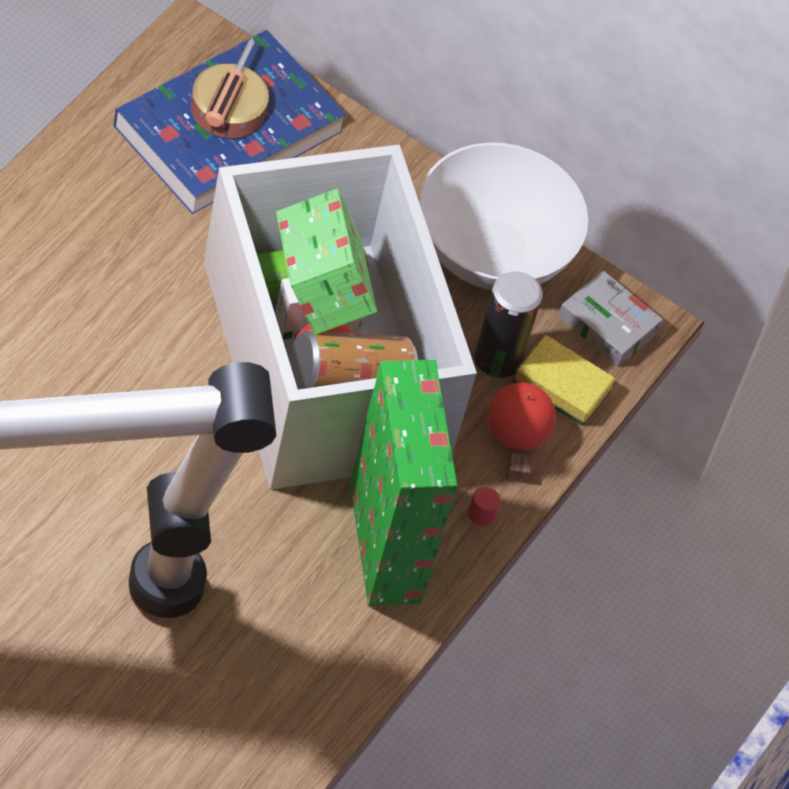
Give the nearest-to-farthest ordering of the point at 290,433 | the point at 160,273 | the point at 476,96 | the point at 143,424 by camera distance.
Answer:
the point at 143,424 < the point at 290,433 < the point at 160,273 < the point at 476,96

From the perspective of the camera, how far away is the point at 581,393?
11.744ft

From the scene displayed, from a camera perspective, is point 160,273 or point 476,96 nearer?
point 160,273

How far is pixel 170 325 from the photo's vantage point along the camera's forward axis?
3583 mm

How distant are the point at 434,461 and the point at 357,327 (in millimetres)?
389

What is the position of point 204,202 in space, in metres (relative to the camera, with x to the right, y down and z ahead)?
(-0.211, -0.213, 3.672)

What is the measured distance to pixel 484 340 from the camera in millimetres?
3569

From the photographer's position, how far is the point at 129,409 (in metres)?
3.12

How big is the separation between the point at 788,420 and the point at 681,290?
0.40m

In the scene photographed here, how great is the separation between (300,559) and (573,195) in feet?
1.80

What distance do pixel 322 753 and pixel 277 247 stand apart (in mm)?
610

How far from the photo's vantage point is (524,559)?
4.23 metres

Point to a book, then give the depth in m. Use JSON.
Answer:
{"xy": [203, 152], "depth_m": 3.680}

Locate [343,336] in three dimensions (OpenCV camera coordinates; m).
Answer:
(-0.053, -0.061, 3.449)

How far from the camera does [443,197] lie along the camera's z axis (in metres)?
3.70

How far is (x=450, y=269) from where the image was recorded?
11.881ft

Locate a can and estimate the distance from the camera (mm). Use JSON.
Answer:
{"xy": [243, 107], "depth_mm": 3679}

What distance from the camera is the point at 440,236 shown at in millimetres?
3685

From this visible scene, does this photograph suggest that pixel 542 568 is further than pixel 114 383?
Yes
